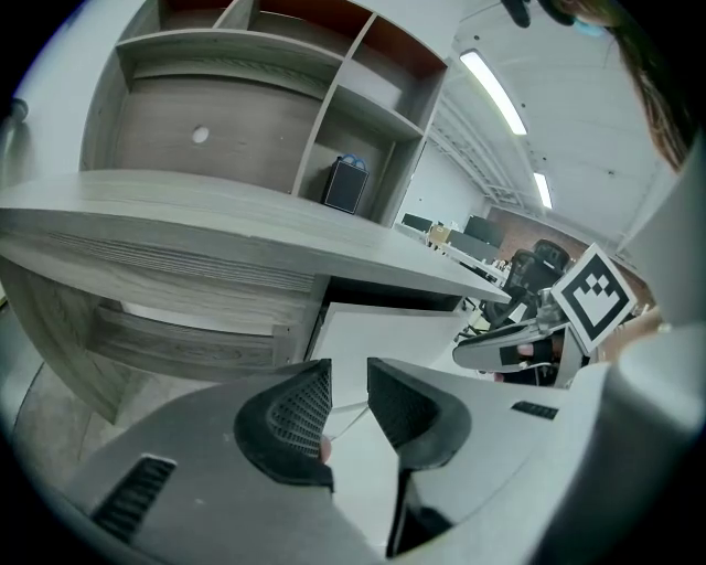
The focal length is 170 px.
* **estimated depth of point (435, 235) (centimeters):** 249.5
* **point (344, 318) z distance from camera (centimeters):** 12.1
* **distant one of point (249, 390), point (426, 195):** point (426, 195)
